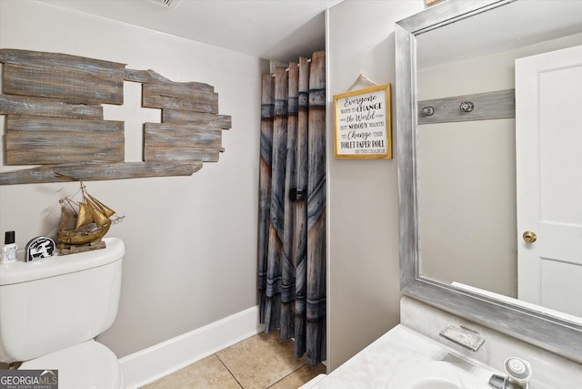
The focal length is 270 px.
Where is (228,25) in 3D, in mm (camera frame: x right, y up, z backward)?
(-372, 1005, -1636)

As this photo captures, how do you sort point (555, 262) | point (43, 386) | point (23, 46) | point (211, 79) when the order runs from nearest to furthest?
1. point (555, 262)
2. point (43, 386)
3. point (23, 46)
4. point (211, 79)

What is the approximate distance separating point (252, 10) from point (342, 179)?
1010 millimetres

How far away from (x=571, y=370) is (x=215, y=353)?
1956 millimetres

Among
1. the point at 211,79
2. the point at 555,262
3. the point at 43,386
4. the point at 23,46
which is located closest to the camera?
the point at 555,262

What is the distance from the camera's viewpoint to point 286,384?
1727mm

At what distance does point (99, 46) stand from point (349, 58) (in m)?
1.39

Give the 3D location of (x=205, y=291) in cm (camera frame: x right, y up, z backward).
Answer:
(-63, -72, -202)

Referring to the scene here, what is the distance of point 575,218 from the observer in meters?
0.77

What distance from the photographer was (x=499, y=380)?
789 millimetres

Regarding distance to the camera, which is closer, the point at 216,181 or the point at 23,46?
the point at 23,46

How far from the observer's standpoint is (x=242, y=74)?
210cm

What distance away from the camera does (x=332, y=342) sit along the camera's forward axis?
156cm

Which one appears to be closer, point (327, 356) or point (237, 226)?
point (327, 356)

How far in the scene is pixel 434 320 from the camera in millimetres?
1050

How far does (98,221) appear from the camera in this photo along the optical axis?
4.74 feet

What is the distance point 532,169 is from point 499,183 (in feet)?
0.30

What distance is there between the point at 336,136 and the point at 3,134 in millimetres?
1652

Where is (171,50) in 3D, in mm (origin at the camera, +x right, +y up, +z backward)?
(-777, 933, -1778)

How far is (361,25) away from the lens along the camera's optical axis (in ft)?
4.24

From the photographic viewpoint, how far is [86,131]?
153 centimetres

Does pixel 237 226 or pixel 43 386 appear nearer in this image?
pixel 43 386

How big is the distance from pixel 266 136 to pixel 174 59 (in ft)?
2.65
